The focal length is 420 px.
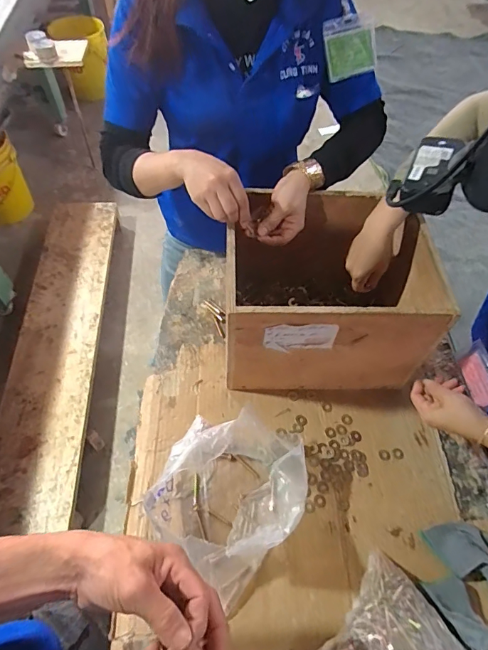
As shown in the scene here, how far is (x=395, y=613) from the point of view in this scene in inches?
20.12

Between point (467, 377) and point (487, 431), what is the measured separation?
3.53 inches

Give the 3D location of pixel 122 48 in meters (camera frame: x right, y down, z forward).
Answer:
(-0.183, -0.415, 0.626)

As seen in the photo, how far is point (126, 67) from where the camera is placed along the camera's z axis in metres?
0.65

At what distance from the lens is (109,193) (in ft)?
6.72

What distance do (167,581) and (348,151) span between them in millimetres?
676

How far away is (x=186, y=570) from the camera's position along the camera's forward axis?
1.247 ft

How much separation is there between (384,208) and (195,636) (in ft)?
1.96

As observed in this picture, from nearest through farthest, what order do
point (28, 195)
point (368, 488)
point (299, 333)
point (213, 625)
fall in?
point (213, 625) < point (299, 333) < point (368, 488) < point (28, 195)

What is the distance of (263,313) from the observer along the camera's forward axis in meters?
0.56

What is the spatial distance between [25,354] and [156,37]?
1188 millimetres

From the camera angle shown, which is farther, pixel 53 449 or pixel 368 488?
pixel 53 449

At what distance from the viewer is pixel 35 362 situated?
1.45 metres

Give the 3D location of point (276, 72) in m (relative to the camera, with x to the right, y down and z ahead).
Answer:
(0.052, -0.405, 0.668)

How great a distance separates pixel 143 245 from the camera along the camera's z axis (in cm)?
193.0

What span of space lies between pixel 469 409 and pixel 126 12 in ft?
2.54

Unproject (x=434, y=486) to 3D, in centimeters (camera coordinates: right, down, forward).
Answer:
(30.5, 25.8, 66.9)

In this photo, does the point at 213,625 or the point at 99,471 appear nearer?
the point at 213,625

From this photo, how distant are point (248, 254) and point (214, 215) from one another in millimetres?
189

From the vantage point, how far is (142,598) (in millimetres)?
351

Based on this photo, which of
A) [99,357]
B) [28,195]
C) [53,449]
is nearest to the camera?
[53,449]

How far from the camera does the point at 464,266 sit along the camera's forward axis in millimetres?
1898
